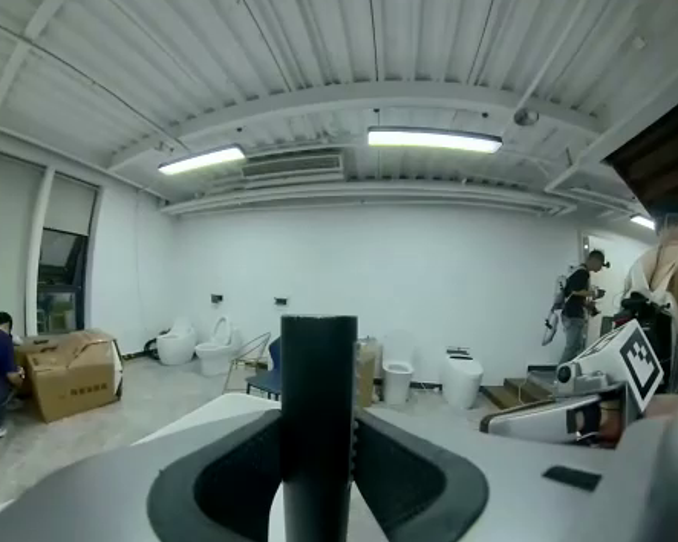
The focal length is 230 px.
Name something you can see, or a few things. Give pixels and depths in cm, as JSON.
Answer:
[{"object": "handle", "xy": [317, 473], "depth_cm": 8.7}]

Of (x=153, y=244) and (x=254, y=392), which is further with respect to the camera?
(x=153, y=244)

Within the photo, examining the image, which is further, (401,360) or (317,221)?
(317,221)

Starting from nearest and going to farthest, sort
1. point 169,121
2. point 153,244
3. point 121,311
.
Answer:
point 169,121 → point 121,311 → point 153,244

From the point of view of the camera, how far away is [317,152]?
2.446 metres

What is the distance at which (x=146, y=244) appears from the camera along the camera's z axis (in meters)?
3.005

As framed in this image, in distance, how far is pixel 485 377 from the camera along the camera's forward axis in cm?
264.4

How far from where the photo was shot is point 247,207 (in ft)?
11.194

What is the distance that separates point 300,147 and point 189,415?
245.4 cm

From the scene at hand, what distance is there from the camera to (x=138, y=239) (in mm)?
2860

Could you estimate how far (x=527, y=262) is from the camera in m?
2.788

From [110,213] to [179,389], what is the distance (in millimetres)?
2688

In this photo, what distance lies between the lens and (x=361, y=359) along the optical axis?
7.179 feet

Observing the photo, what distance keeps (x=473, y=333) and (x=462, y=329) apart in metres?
0.158

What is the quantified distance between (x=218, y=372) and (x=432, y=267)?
3207 mm

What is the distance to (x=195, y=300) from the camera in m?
3.400

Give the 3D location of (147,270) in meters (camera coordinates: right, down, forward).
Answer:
(-3.085, -0.093, 3.013)

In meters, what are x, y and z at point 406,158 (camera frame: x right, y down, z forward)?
(0.825, -1.372, 2.674)
